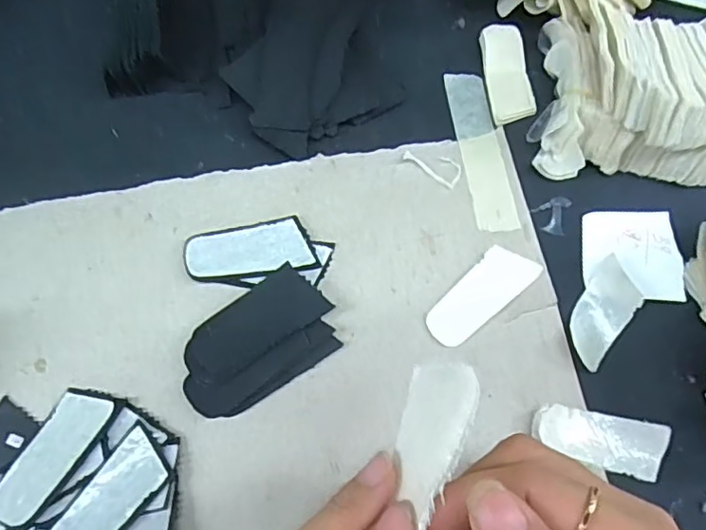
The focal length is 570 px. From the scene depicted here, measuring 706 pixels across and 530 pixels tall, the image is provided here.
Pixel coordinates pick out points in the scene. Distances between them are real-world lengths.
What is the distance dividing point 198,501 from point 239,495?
0.02m

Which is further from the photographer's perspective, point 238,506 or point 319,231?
point 319,231

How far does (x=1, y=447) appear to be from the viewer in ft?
0.92

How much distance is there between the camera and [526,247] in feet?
1.08

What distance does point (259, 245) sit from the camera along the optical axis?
32.2 centimetres

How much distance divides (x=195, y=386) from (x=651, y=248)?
263 mm

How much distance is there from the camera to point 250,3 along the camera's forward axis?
0.35m

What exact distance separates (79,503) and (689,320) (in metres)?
0.33

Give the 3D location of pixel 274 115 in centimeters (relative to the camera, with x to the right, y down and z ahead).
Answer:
(-4.6, -8.8, 33.5)

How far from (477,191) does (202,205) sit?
0.16 metres

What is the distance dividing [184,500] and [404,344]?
0.14 metres

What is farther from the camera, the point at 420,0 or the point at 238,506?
the point at 420,0

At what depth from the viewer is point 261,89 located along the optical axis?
0.34 metres

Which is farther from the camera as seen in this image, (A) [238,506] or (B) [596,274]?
(B) [596,274]

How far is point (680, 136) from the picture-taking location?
31.0cm

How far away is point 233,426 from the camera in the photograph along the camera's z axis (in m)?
0.29

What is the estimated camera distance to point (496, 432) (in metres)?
0.30

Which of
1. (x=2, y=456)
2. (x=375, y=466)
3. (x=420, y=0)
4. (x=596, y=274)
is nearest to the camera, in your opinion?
(x=375, y=466)

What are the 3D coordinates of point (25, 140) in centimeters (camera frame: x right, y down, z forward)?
(-20.3, -7.7, 34.2)

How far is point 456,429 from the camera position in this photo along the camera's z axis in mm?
187

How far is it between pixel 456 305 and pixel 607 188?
0.385 feet

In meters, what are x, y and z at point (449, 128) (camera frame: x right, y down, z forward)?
(0.059, -0.084, 0.354)

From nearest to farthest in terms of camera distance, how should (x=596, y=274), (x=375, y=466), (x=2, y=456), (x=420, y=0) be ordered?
(x=375, y=466) → (x=2, y=456) → (x=596, y=274) → (x=420, y=0)
